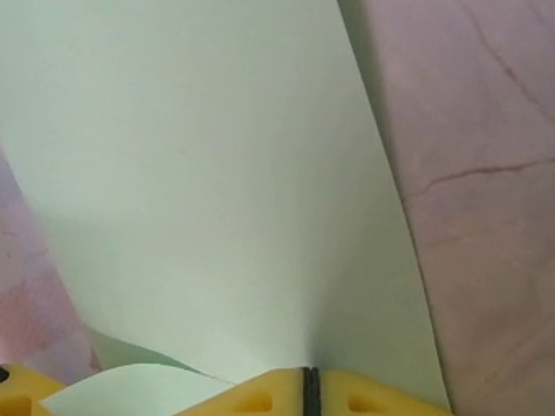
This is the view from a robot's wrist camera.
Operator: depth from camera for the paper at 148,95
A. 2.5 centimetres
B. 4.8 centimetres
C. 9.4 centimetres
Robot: C. 9.4 centimetres
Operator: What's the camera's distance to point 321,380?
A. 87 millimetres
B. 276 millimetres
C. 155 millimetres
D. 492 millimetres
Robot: A. 87 millimetres
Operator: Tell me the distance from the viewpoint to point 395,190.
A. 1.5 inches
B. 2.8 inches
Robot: B. 2.8 inches
